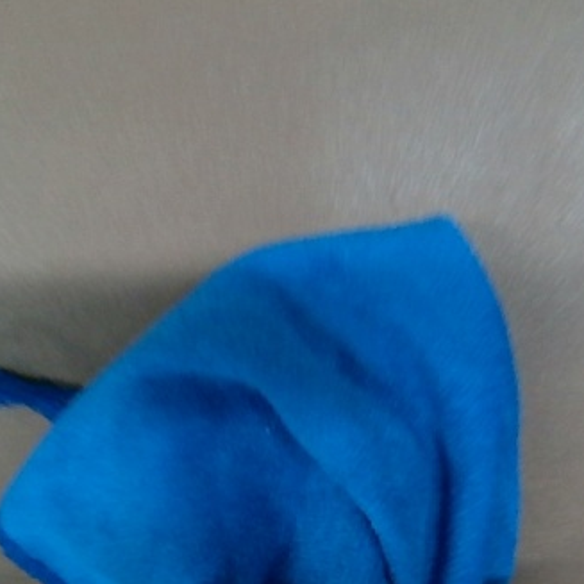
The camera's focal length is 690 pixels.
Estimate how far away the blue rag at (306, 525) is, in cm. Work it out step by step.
True span: about 11.0 cm
Edge pixels: (30, 572), (516, 491)
Apparent span = sqrt((516 - 30)^2 + (572 - 491)^2) = 493 px
Distance from the camera = focal length * true span / apparent span = 690 * 11.0 / 493 = 15.4 cm
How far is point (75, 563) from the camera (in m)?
0.149
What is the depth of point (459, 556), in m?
0.153
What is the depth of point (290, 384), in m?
0.146
